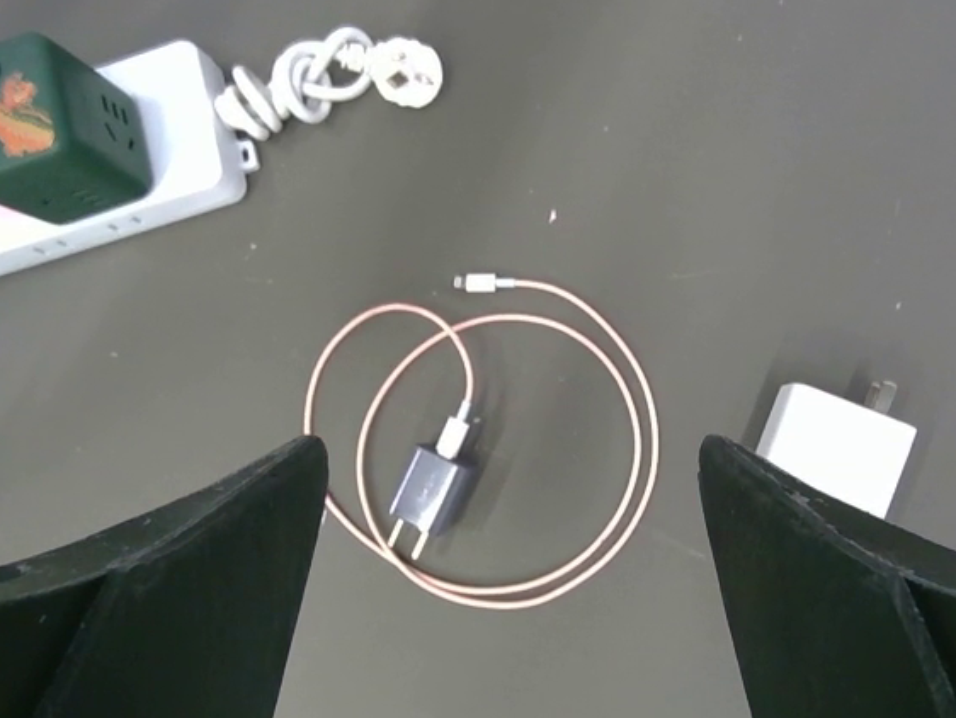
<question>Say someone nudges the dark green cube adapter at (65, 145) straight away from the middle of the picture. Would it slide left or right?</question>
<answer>left</answer>
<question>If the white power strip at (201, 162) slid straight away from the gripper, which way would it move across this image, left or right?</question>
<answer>left</answer>
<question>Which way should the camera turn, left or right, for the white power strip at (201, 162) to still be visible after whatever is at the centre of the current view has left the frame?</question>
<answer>left</answer>
